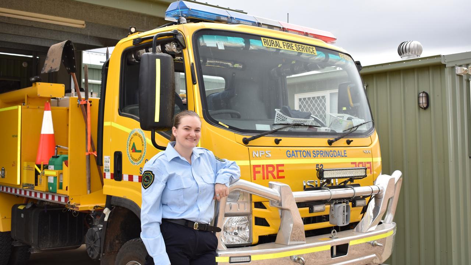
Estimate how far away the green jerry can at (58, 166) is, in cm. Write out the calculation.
Edges: (59, 154), (52, 192)
True span ≈ 40.1 cm
Span in pixels = √((59 - 52)² + (192 - 154)²) = 39 px
Focal length ≈ 480 px
Depth = focal length × true span / span in pixels = 480 × 40.1 / 39 = 493.5 cm
